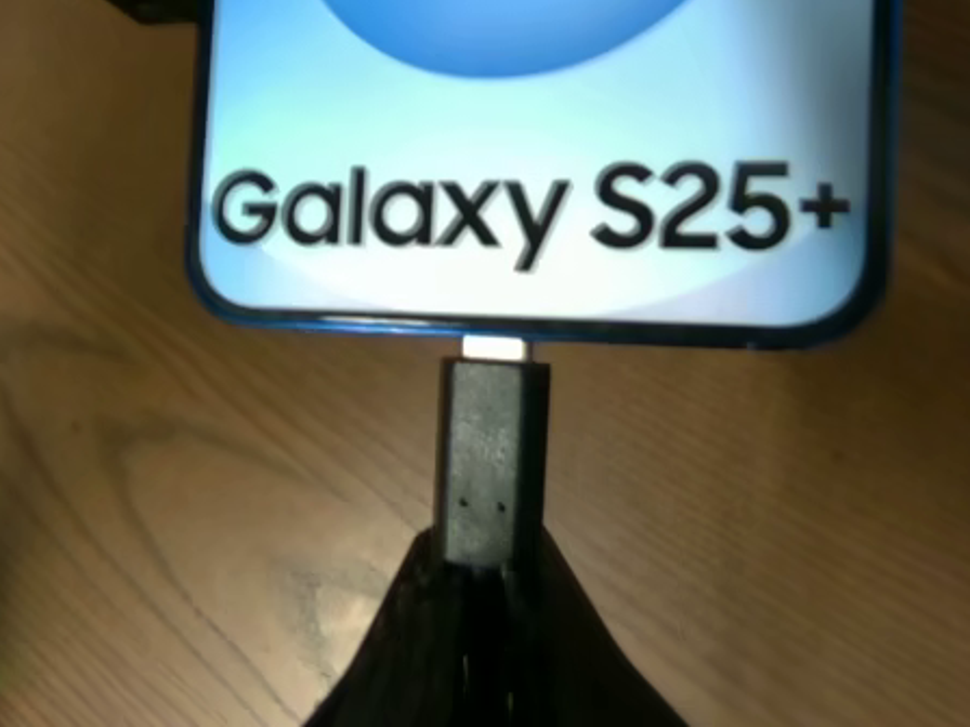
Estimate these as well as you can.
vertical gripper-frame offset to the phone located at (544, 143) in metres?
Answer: 0.059 up
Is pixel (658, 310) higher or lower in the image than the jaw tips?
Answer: higher
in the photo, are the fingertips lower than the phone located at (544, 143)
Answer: yes
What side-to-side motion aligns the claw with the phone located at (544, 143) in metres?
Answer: 0.008 right
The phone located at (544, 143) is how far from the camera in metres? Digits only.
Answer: 0.071
